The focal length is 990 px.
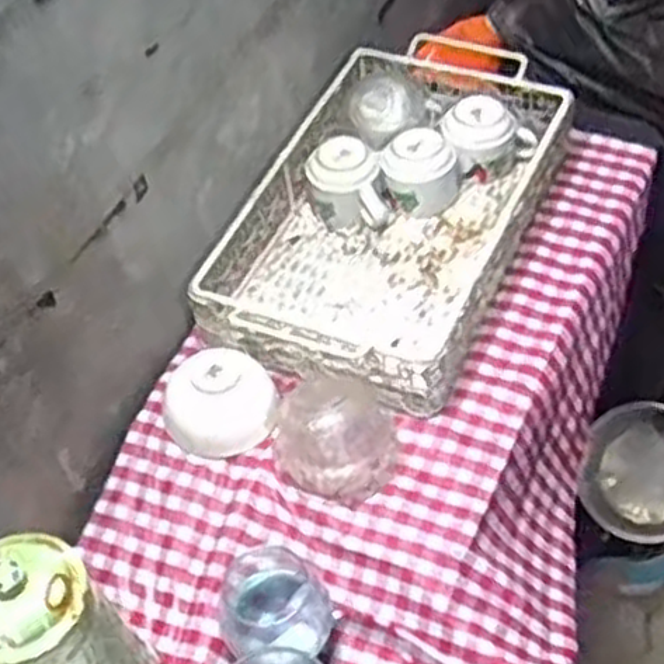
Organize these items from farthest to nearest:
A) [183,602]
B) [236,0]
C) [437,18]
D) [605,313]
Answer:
[437,18] → [605,313] → [236,0] → [183,602]

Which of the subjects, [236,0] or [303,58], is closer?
[236,0]

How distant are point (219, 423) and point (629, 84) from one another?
622 mm

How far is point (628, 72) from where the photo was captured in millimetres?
1146

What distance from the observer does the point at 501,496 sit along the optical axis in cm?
88.3

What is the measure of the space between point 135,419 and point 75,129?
0.303m

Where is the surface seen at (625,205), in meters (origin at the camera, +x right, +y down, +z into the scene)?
(0.319, -0.136, 1.101)

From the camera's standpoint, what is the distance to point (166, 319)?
0.984 m

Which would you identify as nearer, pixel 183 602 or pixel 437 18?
pixel 183 602

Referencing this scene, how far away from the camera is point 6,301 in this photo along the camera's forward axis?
759 millimetres

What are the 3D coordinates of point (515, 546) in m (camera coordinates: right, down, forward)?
(0.167, 0.195, 0.884)

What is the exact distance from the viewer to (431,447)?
905 mm

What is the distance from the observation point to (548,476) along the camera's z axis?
953 millimetres

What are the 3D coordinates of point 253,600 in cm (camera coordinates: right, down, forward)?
(-6.7, 22.8, 82.0)

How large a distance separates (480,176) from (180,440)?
0.457m

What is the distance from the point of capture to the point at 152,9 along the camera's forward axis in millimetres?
833

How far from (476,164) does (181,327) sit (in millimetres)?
367

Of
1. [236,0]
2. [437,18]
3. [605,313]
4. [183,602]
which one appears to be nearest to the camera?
[183,602]

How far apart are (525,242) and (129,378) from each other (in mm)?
439

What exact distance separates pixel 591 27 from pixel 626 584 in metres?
0.886

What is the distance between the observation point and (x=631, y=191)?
1107 mm

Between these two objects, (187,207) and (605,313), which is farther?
(605,313)

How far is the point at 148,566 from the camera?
872 millimetres
